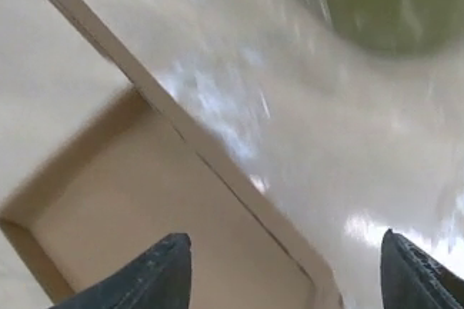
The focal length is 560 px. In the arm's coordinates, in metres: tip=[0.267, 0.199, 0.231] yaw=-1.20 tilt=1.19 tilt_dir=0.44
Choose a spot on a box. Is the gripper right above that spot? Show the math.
Box: at (142, 176)
Going straight down, the gripper lands at: (344, 307)
Offset right in the picture ≈ -0.135 m
Offset up in the picture ≈ 0.089 m
Picture right, in the arm's axes = (cos(yaw), sin(yaw)) = (cos(-1.20), sin(-1.20)) = (0.362, -0.932)
Picture up, in the arm's axes = (-sin(yaw), cos(yaw)) = (0.932, 0.362)
Move = offset right * picture right + offset up * picture up = -0.135 * (0.362, -0.932) + 0.089 * (0.932, 0.362) = (0.034, 0.158) m
Goal = tip + move = (0.267, 0.199) + (0.034, 0.158) = (0.301, 0.357) m
Length of the move = sqrt(0.034^2 + 0.158^2) = 0.162 m
Lined up (within 0.02 m)? 0.162 >= 0.02, so no
